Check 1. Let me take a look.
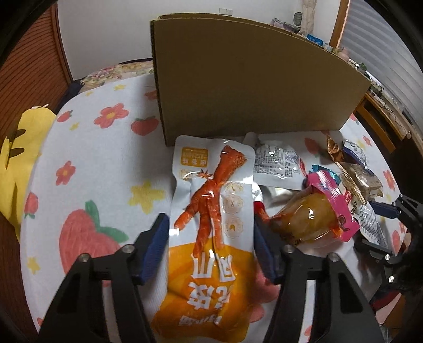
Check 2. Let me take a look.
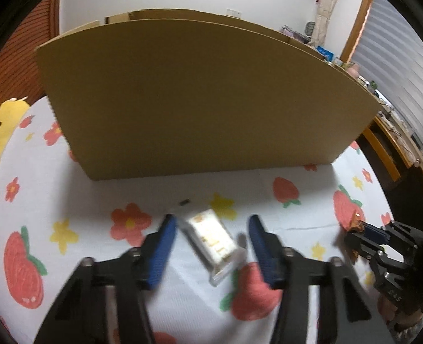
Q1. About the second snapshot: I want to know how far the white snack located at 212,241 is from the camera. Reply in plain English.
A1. That's 10.7 centimetres.

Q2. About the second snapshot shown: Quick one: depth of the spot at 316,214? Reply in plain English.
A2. Maybe 15.4 centimetres.

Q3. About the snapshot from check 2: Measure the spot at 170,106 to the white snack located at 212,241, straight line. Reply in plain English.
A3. 8.7 centimetres or so.

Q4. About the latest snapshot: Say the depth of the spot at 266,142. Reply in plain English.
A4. 13.4 centimetres, roughly.

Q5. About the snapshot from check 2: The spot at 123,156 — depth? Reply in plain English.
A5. Approximately 11.1 centimetres.

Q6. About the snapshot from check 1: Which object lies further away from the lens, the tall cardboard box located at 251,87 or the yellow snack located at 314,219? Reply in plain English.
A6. That's the tall cardboard box.

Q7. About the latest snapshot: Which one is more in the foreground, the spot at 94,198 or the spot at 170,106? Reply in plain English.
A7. The closer one is the spot at 170,106.

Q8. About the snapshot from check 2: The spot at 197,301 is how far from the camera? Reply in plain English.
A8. Around 9.3 centimetres.

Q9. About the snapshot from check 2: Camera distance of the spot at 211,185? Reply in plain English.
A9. Approximately 15.0 centimetres.

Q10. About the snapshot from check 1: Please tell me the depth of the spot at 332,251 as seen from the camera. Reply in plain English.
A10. Estimated at 11.4 centimetres.

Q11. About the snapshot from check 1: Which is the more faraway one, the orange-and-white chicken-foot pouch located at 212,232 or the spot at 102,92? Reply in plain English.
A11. Looks like the spot at 102,92.

